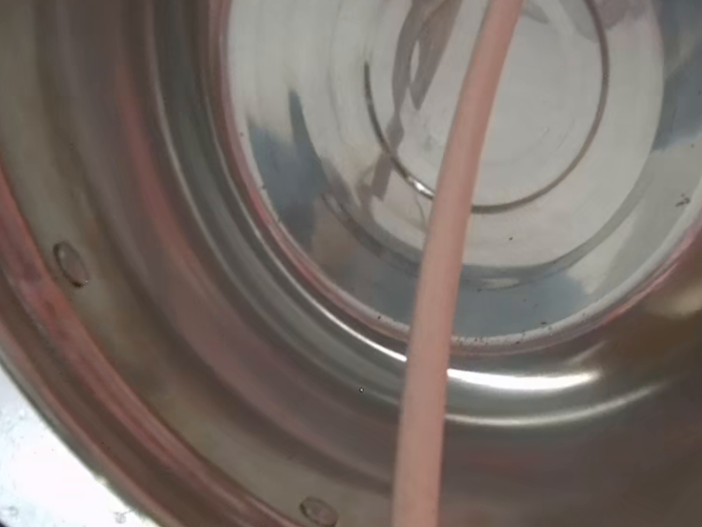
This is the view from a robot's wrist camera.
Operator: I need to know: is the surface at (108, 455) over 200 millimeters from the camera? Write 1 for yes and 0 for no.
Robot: 0
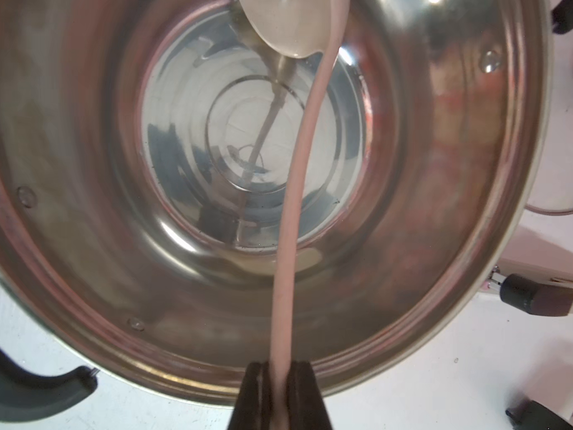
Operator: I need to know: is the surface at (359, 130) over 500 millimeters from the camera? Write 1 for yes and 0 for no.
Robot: 0
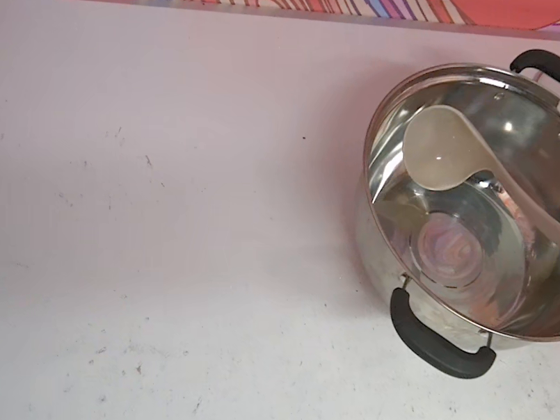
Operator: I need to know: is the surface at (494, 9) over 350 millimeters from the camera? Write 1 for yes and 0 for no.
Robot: 1
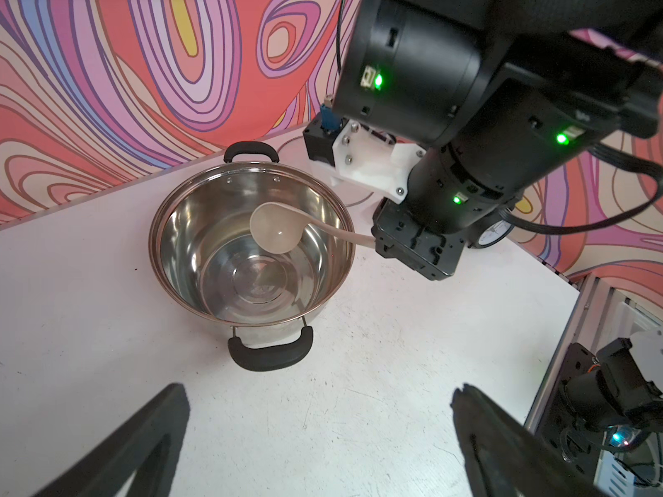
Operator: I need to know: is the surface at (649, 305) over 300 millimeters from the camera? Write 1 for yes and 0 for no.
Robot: 1
